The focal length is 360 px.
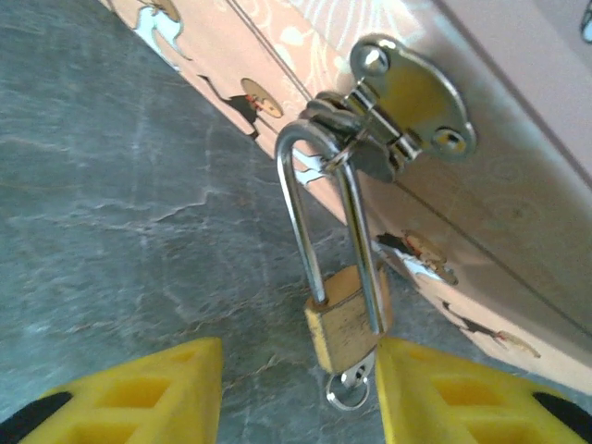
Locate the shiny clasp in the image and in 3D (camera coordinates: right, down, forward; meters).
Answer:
(407,102), at (0.016, -0.017, 0.052)

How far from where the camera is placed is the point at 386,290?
12.9 centimetres

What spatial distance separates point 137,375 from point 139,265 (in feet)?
0.146

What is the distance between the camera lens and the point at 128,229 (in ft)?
0.357

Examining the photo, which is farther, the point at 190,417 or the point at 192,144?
the point at 192,144

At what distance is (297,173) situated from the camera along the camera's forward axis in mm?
117

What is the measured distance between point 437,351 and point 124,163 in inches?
3.96

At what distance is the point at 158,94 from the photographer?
0.113 meters

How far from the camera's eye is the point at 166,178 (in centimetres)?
11.3

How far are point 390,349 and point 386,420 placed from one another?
0.019 m

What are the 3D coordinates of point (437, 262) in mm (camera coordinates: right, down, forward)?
(38, 12, 100)

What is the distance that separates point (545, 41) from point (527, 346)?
95 millimetres

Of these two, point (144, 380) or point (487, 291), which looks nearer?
point (144, 380)

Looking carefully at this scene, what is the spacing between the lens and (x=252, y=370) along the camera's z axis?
11.8 cm

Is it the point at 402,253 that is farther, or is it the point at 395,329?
the point at 395,329

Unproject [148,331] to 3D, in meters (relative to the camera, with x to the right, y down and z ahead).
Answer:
(-0.046, 0.034, 0.109)

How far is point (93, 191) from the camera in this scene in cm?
10.6

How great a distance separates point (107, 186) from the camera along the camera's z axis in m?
0.108
